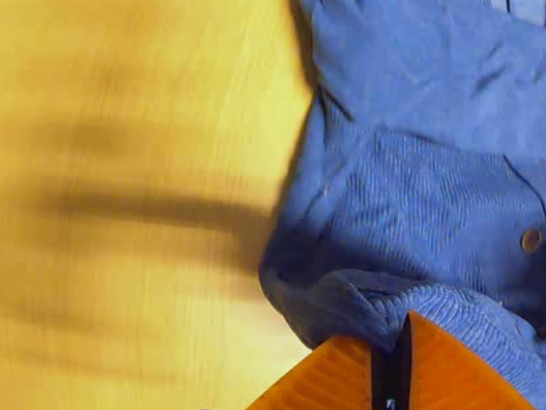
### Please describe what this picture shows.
A blue ribbed garment with a button lies on a yellowish wooden surface, with the orange fingers of a gripper at its lower edge.

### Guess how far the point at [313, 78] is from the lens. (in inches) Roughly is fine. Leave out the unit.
13

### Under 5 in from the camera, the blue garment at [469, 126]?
no

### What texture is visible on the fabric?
Fine ribbing, like corduroy

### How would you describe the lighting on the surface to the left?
The lighting is bright and warm, with soft, blurry shadows across the surface.

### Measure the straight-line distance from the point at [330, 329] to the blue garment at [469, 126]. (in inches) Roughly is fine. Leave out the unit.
10

